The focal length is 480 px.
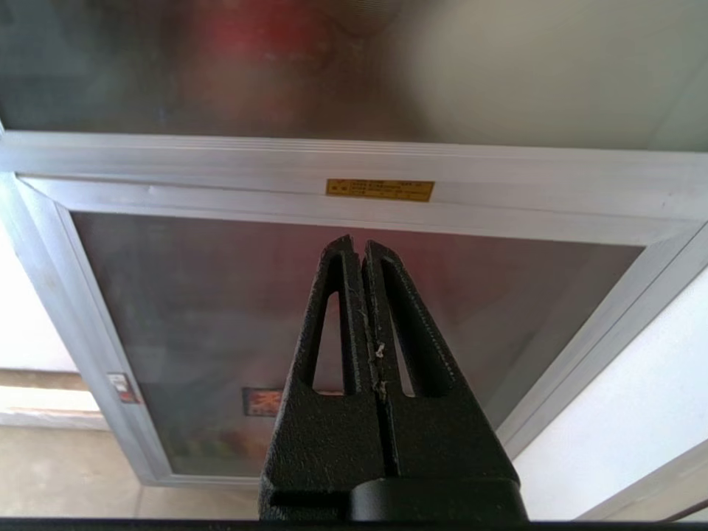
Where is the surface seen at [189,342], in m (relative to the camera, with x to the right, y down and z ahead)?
(-0.190, 0.089, 0.541)

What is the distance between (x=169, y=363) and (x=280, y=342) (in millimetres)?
148

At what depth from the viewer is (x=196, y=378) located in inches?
23.59

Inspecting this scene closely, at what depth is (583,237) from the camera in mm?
439

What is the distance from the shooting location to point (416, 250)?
43.1cm

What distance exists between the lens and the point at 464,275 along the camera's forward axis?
1.505ft

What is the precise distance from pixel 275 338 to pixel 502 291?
0.253m

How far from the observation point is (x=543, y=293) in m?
0.481

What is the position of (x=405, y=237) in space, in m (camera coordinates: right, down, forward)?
(0.044, -0.024, 0.418)

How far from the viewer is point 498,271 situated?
45.5 centimetres

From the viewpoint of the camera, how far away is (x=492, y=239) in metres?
0.423

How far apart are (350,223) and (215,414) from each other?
40.7 cm

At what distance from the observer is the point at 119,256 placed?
0.433m

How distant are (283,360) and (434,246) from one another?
0.249 meters
